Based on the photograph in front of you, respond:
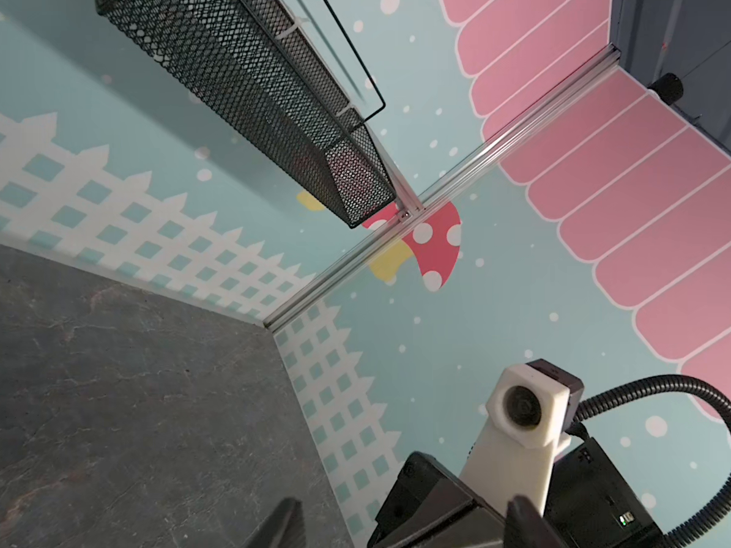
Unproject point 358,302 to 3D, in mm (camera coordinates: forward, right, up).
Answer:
(945, -11, -61)

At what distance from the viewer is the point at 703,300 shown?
25.21 inches

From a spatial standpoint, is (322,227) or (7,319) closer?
(7,319)

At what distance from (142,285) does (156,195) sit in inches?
7.42

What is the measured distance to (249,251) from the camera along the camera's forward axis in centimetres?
81.4

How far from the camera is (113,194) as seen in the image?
0.606 m

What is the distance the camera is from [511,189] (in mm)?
855

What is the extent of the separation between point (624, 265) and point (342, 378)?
1.979 ft

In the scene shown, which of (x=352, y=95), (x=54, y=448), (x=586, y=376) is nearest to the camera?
(x=54, y=448)

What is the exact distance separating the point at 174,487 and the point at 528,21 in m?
0.854

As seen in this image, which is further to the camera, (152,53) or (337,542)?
(337,542)

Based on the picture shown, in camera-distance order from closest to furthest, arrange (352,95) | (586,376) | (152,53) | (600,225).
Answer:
(152,53) → (352,95) → (586,376) → (600,225)

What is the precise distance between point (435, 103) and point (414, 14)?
0.165 metres

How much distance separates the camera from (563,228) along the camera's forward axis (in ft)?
2.562

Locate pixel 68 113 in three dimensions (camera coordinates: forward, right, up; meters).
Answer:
(0.509, -0.338, 0.172)

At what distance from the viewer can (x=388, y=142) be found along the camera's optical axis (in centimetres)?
76.4

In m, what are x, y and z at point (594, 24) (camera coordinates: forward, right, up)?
(0.771, 0.447, 0.453)

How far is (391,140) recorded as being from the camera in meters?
0.765

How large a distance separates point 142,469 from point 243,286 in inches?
16.70

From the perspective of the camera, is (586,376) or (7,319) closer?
(7,319)

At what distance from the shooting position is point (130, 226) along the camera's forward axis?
655mm

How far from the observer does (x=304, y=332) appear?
988mm

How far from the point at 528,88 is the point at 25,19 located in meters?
0.778
